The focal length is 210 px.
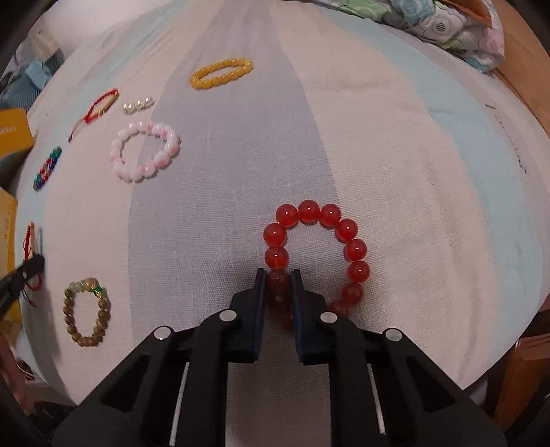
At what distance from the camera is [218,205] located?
13.0cm

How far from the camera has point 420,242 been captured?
0.400 feet

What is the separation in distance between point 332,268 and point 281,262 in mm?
30

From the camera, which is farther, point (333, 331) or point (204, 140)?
point (204, 140)

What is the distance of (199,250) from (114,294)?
0.08m

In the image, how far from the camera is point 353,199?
13.2 centimetres

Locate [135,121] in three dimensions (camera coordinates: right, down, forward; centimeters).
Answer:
(-15.0, -10.6, 16.2)

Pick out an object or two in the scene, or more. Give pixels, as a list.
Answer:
- red bead bracelet (344, 229)
- brown wooden bead bracelet (86, 313)
- pink bead bracelet (144, 155)
- yellow bead bracelet (222, 73)

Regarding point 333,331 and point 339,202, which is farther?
point 339,202

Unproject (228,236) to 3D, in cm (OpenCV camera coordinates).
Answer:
(-3.1, 0.7, 12.3)

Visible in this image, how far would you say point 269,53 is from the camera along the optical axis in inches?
8.15

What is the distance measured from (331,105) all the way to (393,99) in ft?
0.26

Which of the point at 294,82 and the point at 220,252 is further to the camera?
the point at 294,82

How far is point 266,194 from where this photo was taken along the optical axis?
13.3 cm

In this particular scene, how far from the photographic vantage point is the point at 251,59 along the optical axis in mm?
199

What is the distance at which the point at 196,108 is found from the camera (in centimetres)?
16.3

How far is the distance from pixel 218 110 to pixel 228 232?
0.11 m

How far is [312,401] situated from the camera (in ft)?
0.30
